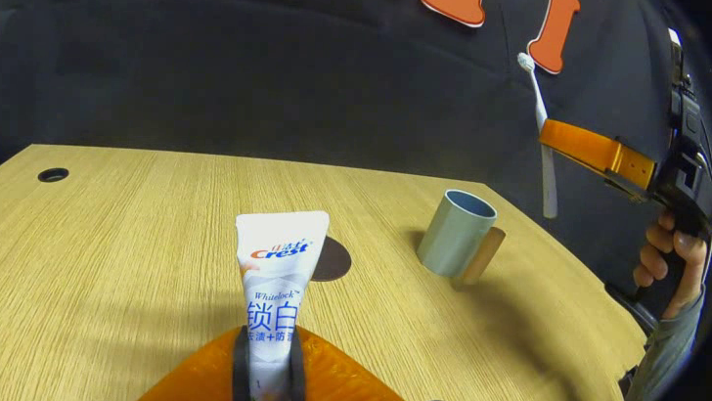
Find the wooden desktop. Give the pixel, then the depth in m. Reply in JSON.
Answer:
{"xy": [32, 297], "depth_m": 0.139}

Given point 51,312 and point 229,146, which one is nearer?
point 51,312

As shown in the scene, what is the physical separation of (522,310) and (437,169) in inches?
13.94

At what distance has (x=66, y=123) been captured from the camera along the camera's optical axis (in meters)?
0.33

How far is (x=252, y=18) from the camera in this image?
343 millimetres

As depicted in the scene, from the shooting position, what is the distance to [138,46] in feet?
1.03

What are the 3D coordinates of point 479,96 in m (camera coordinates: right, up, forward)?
(0.246, 0.215, 0.534)

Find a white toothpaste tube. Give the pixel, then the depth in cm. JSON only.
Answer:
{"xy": [279, 270], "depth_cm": 12.0}

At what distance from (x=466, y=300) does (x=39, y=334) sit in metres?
0.42

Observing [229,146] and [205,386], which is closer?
[205,386]

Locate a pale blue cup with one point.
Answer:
(453, 233)

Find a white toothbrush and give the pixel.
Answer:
[550,185]

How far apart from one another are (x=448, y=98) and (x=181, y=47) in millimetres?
443

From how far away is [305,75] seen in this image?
425 millimetres

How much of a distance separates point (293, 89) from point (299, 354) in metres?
0.42

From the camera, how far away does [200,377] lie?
3.21 inches

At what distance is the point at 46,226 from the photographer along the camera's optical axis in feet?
0.68

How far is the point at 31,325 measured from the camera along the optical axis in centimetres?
12.0

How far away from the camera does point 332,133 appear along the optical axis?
19.68 inches

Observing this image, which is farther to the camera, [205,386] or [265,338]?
[265,338]

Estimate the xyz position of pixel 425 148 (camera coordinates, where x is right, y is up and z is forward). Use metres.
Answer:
(0.135, 0.109, 0.573)

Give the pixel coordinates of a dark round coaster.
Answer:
(334, 260)
